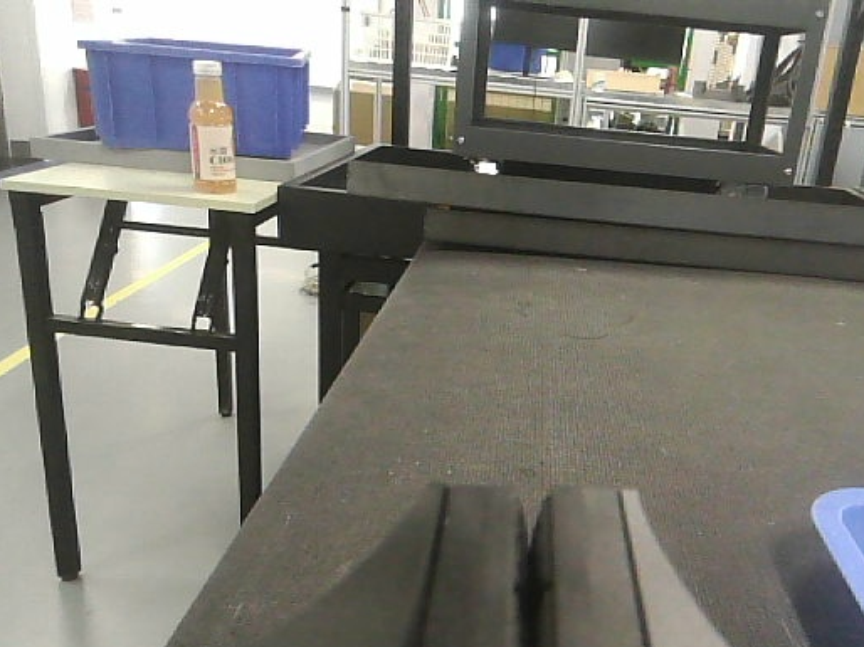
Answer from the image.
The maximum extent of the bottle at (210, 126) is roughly 18.0 cm.
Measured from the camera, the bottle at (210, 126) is 118.9 cm away.
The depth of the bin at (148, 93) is 129.3 cm.
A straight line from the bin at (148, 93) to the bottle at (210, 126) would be 18.7 cm long.
